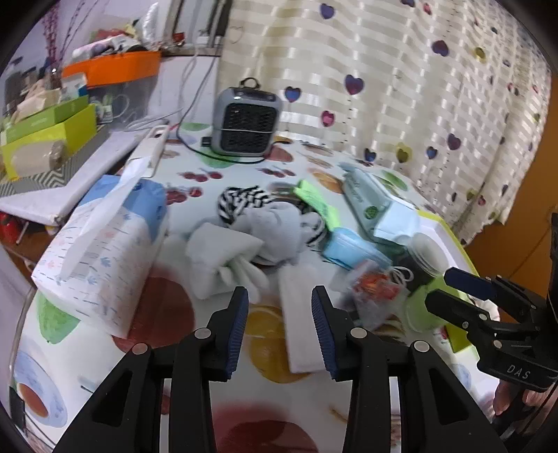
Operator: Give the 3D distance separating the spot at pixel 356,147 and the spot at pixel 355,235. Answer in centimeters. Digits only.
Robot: 48.5
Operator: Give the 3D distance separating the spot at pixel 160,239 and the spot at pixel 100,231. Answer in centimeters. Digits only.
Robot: 8.5
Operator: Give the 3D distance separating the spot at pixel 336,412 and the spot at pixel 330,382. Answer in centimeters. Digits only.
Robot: 3.0
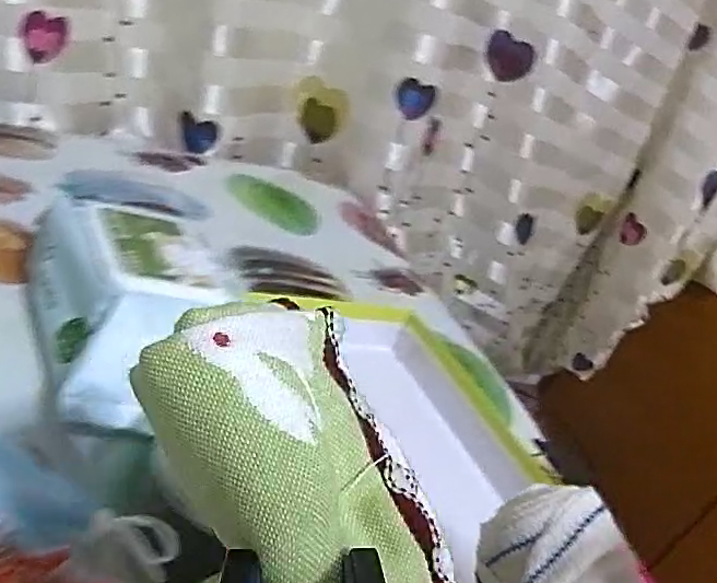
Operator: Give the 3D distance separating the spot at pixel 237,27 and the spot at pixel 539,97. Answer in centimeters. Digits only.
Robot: 39.8
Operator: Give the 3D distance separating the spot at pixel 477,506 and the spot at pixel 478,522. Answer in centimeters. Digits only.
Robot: 1.1
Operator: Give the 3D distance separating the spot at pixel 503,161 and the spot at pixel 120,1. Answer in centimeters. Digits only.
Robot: 51.1
